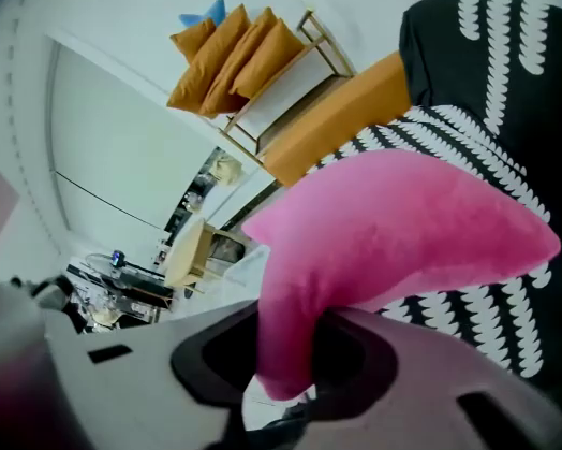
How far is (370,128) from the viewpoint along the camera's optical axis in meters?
0.387

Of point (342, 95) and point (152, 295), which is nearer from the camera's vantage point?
point (342, 95)

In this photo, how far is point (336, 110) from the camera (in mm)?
376

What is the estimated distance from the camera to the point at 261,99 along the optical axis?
83.7 centimetres

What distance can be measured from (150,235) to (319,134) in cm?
271.2

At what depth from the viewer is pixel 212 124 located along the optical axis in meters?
0.953

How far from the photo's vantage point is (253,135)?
102.7cm

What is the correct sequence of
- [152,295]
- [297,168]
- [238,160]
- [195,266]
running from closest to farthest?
[297,168] → [195,266] → [238,160] → [152,295]

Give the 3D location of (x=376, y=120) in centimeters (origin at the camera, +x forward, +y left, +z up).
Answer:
(37.9, -28.1, 30.5)

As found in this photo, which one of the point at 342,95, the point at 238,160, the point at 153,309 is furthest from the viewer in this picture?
the point at 153,309

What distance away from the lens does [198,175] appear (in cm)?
147.5

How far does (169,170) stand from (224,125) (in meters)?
0.830

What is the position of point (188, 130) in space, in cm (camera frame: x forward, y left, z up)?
(111.1, 76.8, 76.9)

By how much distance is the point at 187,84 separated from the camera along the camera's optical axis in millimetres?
499

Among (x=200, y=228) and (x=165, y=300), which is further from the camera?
(x=165, y=300)

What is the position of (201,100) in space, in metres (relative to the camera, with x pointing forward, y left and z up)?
(0.598, 0.379, 0.578)

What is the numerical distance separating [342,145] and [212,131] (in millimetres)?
960

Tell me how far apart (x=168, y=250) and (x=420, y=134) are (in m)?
2.988

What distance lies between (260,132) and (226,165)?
37.0 cm

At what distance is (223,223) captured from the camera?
5.843 feet

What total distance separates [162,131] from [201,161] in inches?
17.06

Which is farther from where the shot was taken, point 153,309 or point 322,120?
point 153,309

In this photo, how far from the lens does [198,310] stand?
160.3 centimetres
